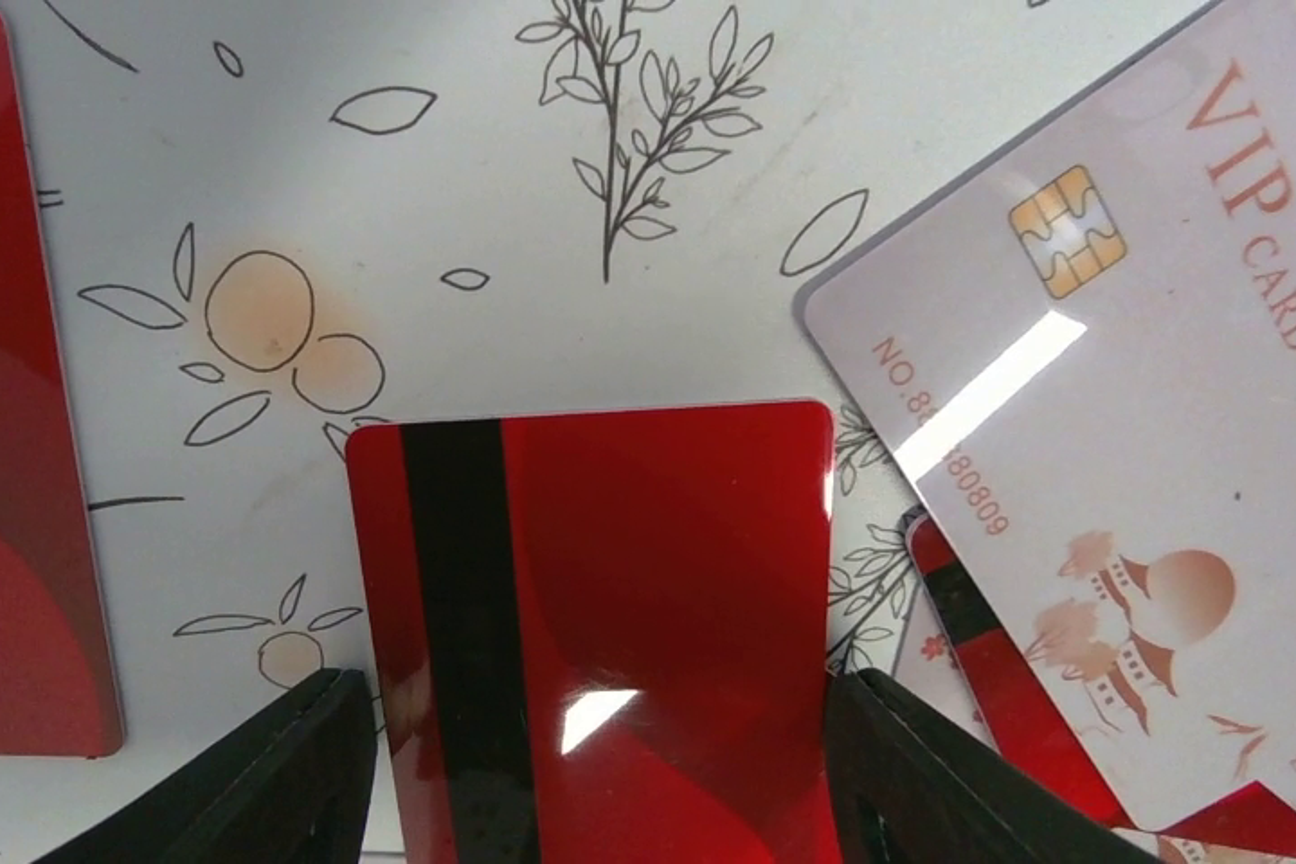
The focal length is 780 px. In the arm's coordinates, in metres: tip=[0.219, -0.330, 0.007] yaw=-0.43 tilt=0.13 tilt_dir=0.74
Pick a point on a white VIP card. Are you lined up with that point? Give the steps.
White VIP card: at (1080, 333)
Spot straight below the gripper: (603, 711)
Error right in the picture ≈ 0.052 m
Error up in the picture ≈ 0.046 m
Picture right, in the arm's axes = (cos(yaw), sin(yaw)) = (cos(-0.43), sin(-0.43)) = (0.909, -0.417)
Picture up, in the arm's axes = (-sin(yaw), cos(yaw)) = (0.417, 0.909)
Move = error right × picture right + error up × picture up = 0.052 × (0.909, -0.417) + 0.046 × (0.417, 0.909) = (0.066, 0.020) m
New position = tip + move = (0.219, -0.330) + (0.066, 0.020) = (0.285, -0.310) m
Length of the move = √(0.066² + 0.020²) = 0.069 m
Lined up (within 0.02 m)? 0.069 ≥ 0.02, so no
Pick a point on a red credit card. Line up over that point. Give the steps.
Red credit card: at (593, 548)
Spot straight below the gripper: (603, 711)
Error right in the picture ≈ 0.000 m
Error up in the picture ≈ 0.022 m
Picture right, in the arm's axes = (cos(yaw), sin(yaw)) = (cos(-0.43), sin(-0.43)) = (0.909, -0.417)
Picture up, in the arm's axes = (-sin(yaw), cos(yaw)) = (0.417, 0.909)
Move = error right × picture right + error up × picture up = 0.000 × (0.909, -0.417) + 0.022 × (0.417, 0.909) = (0.009, 0.020) m
New position = tip + move = (0.219, -0.330) + (0.009, 0.020) = (0.228, -0.310) m
Length of the move = √(0.009² + 0.020²) = 0.022 m
Lined up already (within 0.02 m)? 0.022 ≥ 0.02, so no
